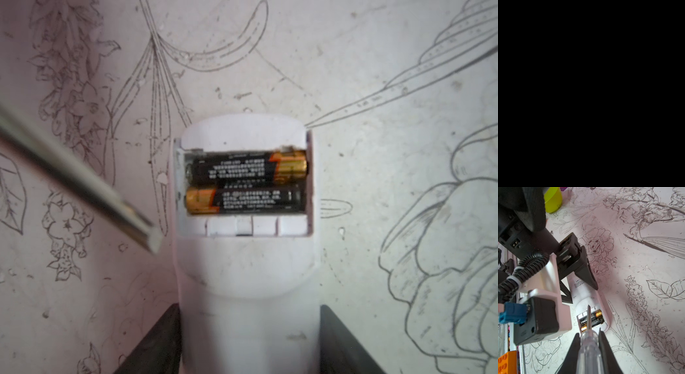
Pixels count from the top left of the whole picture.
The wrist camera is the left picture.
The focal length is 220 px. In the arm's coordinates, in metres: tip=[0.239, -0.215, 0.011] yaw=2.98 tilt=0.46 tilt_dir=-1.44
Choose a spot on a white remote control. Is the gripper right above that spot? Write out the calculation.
White remote control: pixel (246, 271)
Going straight down, the gripper lands at: (246, 320)
Offset right in the picture ≈ 0.002 m
Offset up in the picture ≈ 0.026 m
Picture right, in the arm's axes = (cos(yaw), sin(yaw)) = (cos(2.98), sin(2.98)) = (-0.987, 0.161)
Picture up, in the arm's axes = (-sin(yaw), cos(yaw)) = (-0.161, -0.987)
Move = offset right · picture right + offset up · picture up = 0.002 · (-0.987, 0.161) + 0.026 · (-0.161, -0.987) = (-0.006, -0.025) m
New position = tip + move = (0.239, -0.215) + (-0.006, -0.025) = (0.233, -0.240) m
Distance to move = √((-0.006)² + (-0.025)²) = 0.026 m
Lined up (within 0.02 m)? 0.026 ≥ 0.02, so no
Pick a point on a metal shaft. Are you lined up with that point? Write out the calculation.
Metal shaft: pixel (49, 163)
Going straight down, the gripper lands at: (246, 320)
Offset right in the picture ≈ -0.097 m
Offset up in the picture ≈ 0.063 m
Picture right, in the arm's axes = (cos(yaw), sin(yaw)) = (cos(2.98), sin(2.98)) = (-0.987, 0.161)
Picture up, in the arm's axes = (-sin(yaw), cos(yaw)) = (-0.161, -0.987)
Move = offset right · picture right + offset up · picture up = -0.097 · (-0.987, 0.161) + 0.063 · (-0.161, -0.987) = (0.086, -0.078) m
New position = tip + move = (0.239, -0.215) + (0.086, -0.078) = (0.325, -0.293) m
Distance to move = √(0.086² + (-0.078)²) = 0.116 m
Lined up (within 0.02 m)? 0.116 ≥ 0.02, so no
